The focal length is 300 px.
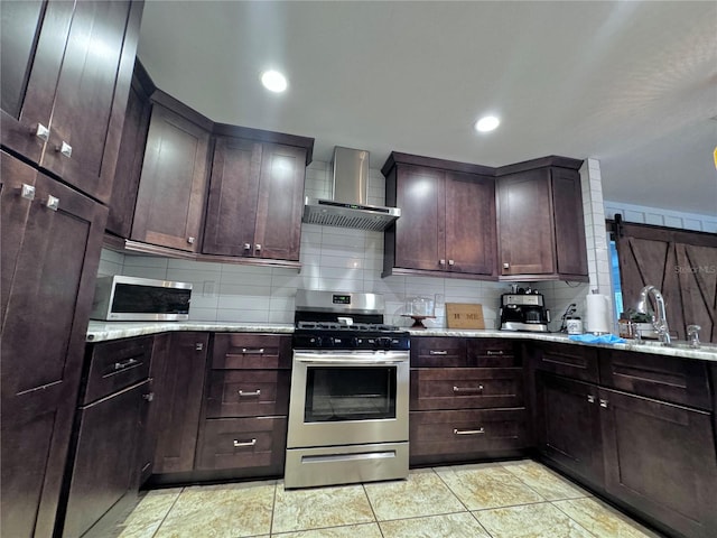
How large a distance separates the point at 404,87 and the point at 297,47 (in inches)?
25.7

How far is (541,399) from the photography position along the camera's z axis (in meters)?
2.09

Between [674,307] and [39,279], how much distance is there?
501 centimetres

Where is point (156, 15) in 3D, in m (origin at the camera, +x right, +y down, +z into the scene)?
(-0.96, -1.20, 1.42)

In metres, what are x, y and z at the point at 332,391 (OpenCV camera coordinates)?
(-0.17, 0.77, 1.89)

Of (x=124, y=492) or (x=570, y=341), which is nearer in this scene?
(x=124, y=492)

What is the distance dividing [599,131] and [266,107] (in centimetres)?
238

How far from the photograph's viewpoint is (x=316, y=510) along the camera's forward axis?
1.56m

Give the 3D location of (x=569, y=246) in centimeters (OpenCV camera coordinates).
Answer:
(174, -19, 246)

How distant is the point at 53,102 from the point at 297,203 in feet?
4.94

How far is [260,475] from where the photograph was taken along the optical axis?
183cm

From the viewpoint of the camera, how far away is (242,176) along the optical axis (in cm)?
226

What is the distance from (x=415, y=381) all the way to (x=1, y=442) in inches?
72.5

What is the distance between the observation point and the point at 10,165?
77 cm

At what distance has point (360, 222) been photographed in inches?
101

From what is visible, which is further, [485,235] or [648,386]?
[485,235]

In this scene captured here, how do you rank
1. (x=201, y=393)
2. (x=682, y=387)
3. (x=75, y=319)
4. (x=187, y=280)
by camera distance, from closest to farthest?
(x=75, y=319), (x=682, y=387), (x=201, y=393), (x=187, y=280)

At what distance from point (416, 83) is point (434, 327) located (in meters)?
1.92

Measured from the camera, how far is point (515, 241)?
2.60m

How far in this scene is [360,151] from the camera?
8.31ft

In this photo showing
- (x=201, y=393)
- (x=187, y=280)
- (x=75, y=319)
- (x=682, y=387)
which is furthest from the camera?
(x=187, y=280)

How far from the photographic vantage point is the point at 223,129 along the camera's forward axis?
2.25 metres

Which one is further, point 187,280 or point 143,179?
point 187,280
